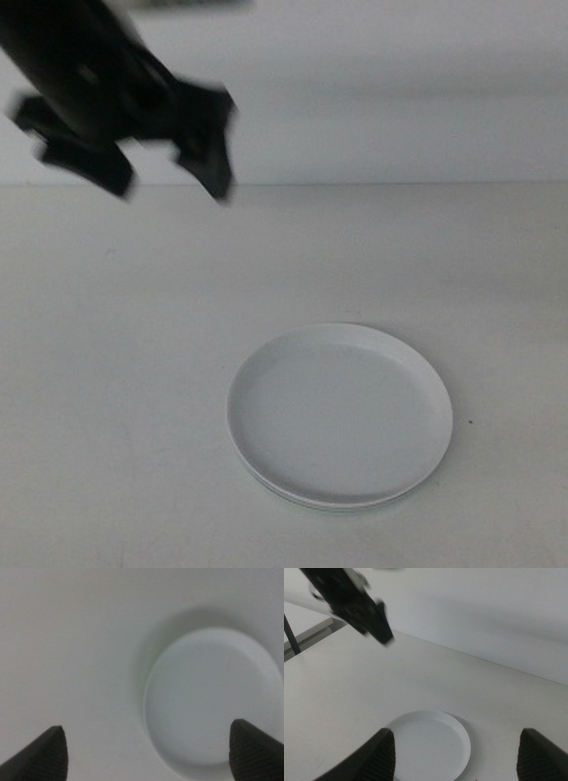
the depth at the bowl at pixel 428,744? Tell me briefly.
I'd estimate 53.3 centimetres.
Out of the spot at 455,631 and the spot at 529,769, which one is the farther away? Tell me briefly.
That would be the spot at 455,631.
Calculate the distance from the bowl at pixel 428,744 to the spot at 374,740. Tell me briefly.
My estimate is 44.7 centimetres.
